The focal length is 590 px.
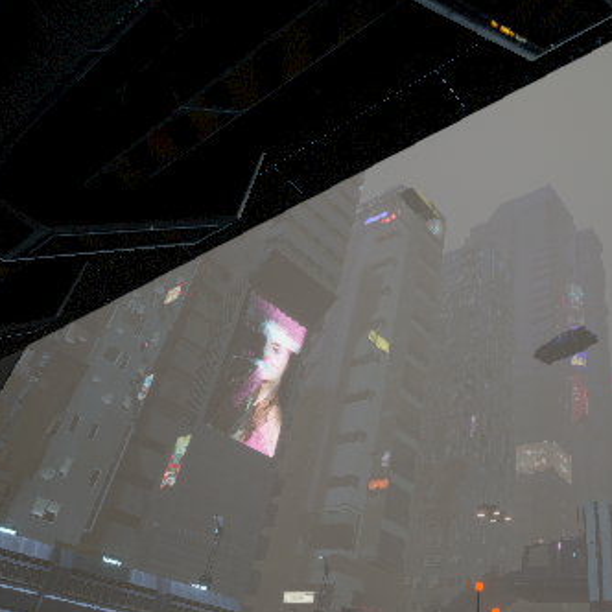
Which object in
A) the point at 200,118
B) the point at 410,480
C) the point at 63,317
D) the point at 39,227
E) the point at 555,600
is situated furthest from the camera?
the point at 410,480

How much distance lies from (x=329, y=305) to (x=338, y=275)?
11.7 feet

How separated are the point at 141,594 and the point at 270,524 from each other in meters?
24.9

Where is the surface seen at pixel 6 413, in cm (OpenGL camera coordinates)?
(-2026, -750, -4471)

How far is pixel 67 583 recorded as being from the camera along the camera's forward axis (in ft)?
102

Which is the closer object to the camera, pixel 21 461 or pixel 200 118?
pixel 200 118

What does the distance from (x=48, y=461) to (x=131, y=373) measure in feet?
29.3

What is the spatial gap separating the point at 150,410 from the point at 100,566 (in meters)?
20.0

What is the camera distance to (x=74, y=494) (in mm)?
44681

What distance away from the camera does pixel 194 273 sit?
57.3m

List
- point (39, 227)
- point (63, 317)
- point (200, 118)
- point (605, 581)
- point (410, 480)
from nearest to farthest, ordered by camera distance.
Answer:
1. point (200, 118)
2. point (39, 227)
3. point (63, 317)
4. point (605, 581)
5. point (410, 480)

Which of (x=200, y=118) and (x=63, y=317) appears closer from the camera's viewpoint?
(x=200, y=118)

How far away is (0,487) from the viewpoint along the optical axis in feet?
140

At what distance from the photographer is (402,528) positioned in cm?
7420

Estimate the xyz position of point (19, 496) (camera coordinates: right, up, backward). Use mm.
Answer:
(-18432, -12615, -42375)

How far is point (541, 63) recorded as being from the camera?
2.78 metres

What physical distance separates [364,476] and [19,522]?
142 feet

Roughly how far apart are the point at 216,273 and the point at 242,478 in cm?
2055

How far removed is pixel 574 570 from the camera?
157 feet

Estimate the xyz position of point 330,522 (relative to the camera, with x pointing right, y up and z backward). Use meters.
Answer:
(3.57, -27.02, -73.84)

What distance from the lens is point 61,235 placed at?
166 centimetres

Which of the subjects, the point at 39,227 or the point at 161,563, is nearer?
the point at 39,227

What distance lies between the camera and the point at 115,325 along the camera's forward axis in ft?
165
